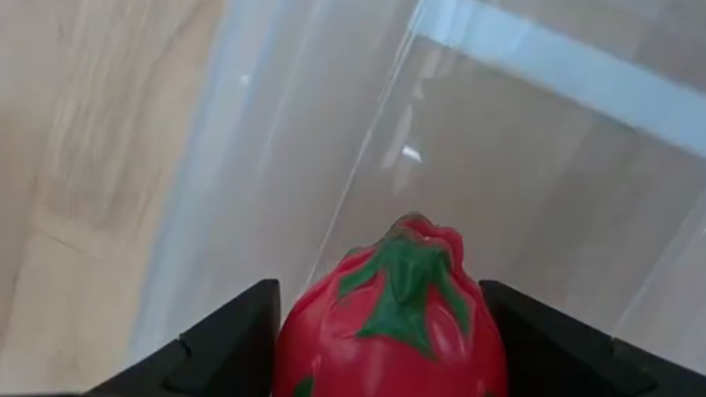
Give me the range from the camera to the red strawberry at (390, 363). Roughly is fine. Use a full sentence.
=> The red strawberry at (390, 363) lies at roughly 0.07 meters from the camera.
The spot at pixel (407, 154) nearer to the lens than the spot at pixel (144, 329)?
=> yes
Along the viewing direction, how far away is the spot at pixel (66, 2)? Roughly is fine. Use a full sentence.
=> From the lens, the spot at pixel (66, 2) is about 0.13 meters away.
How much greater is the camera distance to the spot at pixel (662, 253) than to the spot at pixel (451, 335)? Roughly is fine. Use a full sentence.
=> From the viewpoint, the spot at pixel (662, 253) is farther than the spot at pixel (451, 335) by approximately 0.04 meters.
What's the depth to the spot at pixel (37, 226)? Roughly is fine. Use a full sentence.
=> The z-distance from the camera to the spot at pixel (37, 226) is 0.15 meters.
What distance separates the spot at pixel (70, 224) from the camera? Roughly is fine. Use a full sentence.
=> The photo places the spot at pixel (70, 224) at a depth of 0.14 meters.
